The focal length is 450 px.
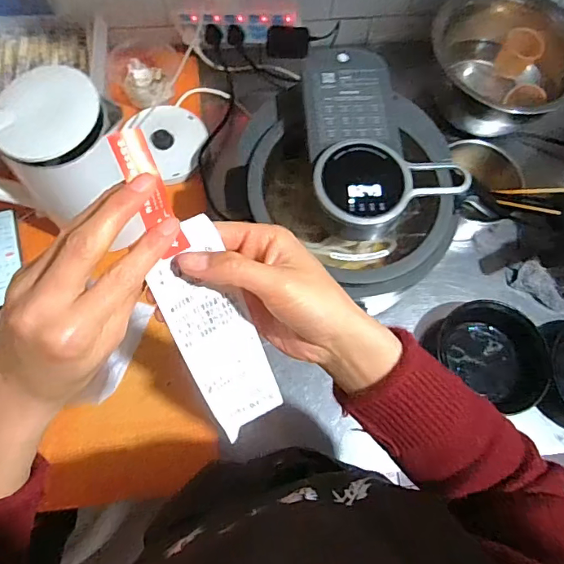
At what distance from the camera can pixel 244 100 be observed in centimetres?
87.0

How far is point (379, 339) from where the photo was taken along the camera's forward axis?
0.320 metres

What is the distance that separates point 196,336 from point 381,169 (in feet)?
1.187

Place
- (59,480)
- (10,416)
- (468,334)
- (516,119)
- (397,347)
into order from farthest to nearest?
(516,119) → (468,334) → (59,480) → (397,347) → (10,416)

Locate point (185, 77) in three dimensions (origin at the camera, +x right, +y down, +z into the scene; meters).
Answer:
(-0.188, -0.397, 0.884)

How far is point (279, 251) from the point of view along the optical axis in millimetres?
297

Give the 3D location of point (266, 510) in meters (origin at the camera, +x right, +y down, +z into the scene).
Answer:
(-0.011, 0.160, 0.318)

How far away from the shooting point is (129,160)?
0.262 meters

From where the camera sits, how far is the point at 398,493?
13.00 inches

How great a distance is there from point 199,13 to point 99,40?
179 mm

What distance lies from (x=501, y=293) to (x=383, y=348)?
0.554 m

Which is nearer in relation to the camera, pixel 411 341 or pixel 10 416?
pixel 10 416

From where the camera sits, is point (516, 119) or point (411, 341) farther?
point (516, 119)

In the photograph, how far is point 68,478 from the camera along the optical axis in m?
0.630

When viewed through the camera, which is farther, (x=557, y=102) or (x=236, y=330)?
(x=557, y=102)

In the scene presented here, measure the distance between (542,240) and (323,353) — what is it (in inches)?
24.61

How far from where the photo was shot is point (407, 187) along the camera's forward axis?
1.800 ft

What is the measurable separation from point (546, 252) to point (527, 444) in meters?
0.509

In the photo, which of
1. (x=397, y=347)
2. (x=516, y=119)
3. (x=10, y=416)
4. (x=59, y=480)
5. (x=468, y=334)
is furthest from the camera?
(x=516, y=119)

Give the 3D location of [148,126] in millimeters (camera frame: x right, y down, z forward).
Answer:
(-228, -266, 778)

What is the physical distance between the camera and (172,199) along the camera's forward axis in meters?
0.768

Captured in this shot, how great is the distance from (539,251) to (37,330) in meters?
0.784

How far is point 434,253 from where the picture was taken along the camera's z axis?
60.8cm
